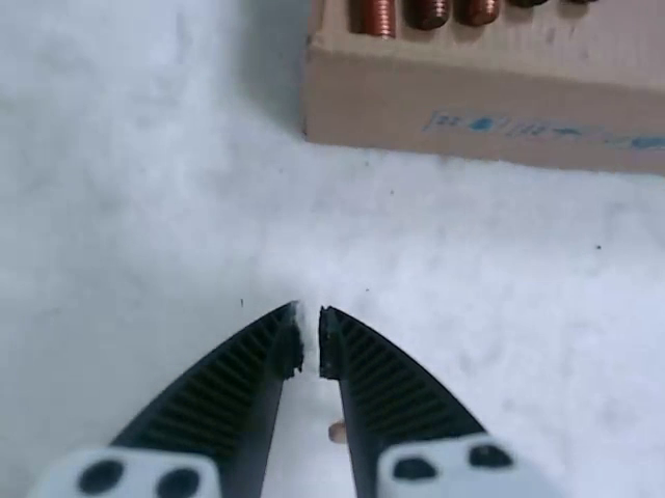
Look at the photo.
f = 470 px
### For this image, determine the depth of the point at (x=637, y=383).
147 mm.

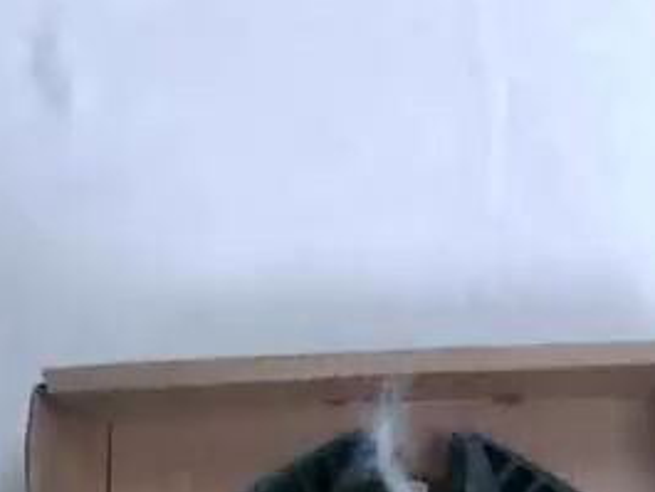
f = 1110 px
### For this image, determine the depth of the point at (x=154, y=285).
267 mm.

